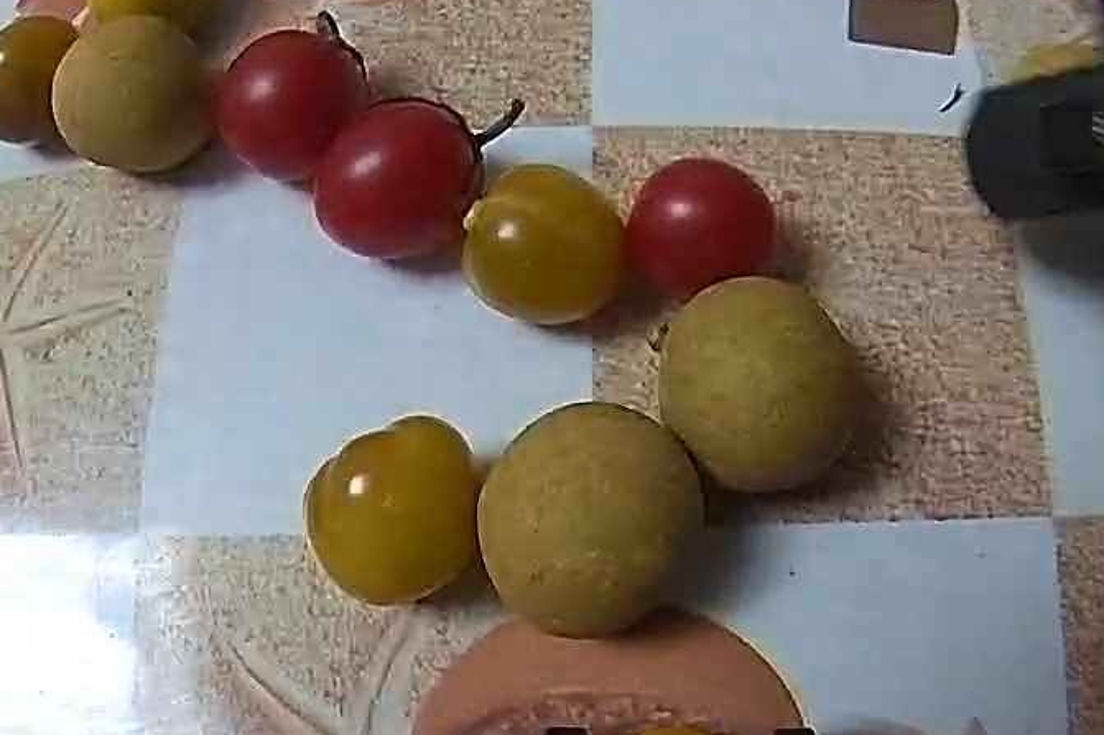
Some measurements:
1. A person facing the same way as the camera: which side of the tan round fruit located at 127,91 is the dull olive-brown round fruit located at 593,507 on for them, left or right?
right
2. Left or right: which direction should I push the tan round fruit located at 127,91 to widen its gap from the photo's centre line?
left
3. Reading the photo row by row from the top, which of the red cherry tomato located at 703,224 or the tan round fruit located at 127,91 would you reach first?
the tan round fruit
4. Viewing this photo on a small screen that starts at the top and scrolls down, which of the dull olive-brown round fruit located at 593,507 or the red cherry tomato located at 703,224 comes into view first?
the red cherry tomato
